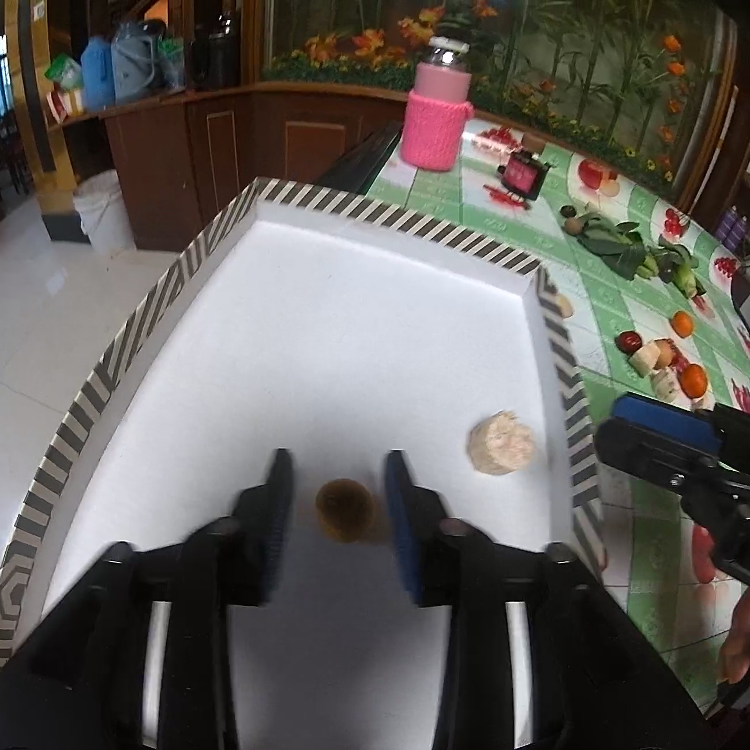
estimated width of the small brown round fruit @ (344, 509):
0.02 m
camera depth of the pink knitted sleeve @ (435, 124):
0.34 m
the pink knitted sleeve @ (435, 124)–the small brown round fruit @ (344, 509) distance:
0.43 m
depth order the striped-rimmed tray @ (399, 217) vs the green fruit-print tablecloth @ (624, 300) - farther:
the green fruit-print tablecloth
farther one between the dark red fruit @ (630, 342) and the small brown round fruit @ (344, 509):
the dark red fruit
